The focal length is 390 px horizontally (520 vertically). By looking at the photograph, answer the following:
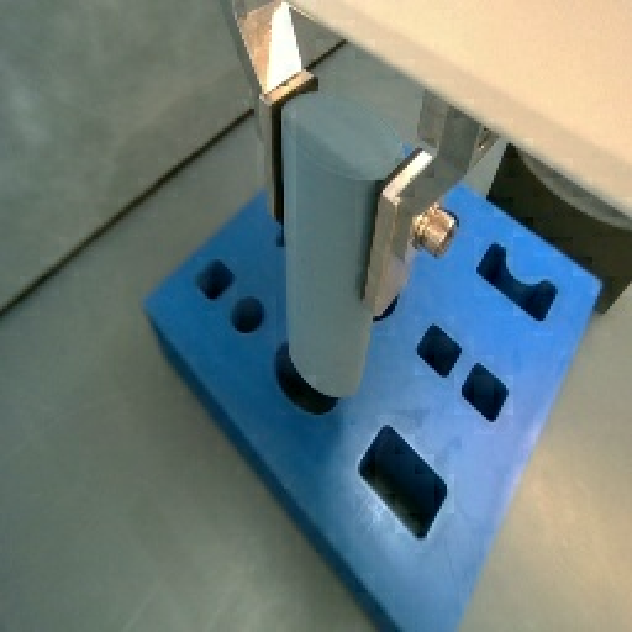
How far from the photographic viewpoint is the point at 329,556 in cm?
21.6

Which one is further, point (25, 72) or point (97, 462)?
point (25, 72)

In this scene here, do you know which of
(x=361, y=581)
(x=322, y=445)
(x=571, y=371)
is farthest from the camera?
(x=571, y=371)

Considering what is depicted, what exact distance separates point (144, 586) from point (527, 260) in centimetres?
30.6

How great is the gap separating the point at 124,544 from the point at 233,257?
157 mm

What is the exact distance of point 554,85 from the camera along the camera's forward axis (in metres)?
0.060

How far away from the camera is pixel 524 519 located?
0.820ft

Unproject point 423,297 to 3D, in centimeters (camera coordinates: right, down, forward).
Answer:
(7.9, -1.1, 26.6)

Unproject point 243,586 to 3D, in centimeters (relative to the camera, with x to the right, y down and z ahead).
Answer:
(-3.9, 12.1, 23.2)

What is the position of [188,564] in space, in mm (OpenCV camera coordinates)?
(-74, 114, 237)

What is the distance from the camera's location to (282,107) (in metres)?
0.130

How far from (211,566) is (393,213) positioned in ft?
0.666

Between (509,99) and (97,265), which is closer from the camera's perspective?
(509,99)

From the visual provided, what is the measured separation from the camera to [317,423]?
0.740 ft

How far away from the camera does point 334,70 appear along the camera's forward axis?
0.480 meters

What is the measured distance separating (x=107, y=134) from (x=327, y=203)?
309 mm

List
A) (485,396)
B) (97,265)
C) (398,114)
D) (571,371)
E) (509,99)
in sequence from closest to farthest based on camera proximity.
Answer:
(509,99) < (485,396) < (571,371) < (97,265) < (398,114)

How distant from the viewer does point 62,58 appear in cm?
32.1

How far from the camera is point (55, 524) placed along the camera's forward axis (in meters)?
0.245

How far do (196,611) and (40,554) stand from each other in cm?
10.3

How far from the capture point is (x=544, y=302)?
28.0 cm

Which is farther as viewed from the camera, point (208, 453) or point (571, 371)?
point (571, 371)

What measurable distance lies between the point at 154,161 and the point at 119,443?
21.1 centimetres
